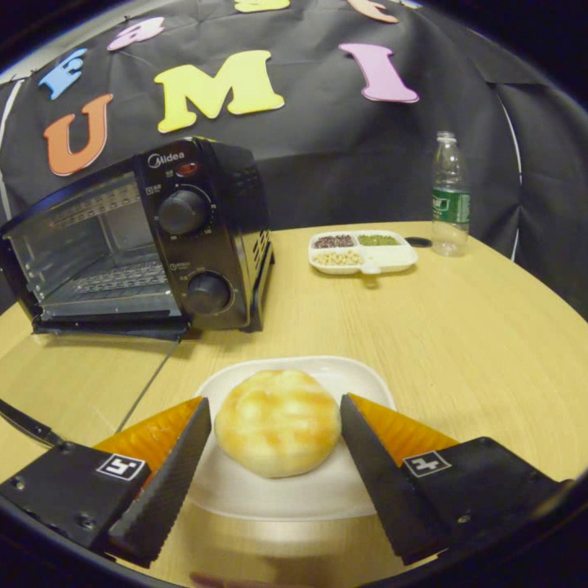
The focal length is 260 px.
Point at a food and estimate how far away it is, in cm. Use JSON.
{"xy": [331, 258], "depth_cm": 37.8}
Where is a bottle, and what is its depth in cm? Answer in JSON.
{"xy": [452, 198], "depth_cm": 29.3}
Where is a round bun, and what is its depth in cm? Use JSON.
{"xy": [278, 421], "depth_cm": 12.1}
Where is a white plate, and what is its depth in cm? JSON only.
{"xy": [383, 258], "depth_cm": 34.7}
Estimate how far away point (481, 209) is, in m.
0.563
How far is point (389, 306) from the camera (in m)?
0.271
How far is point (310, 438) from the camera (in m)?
0.114
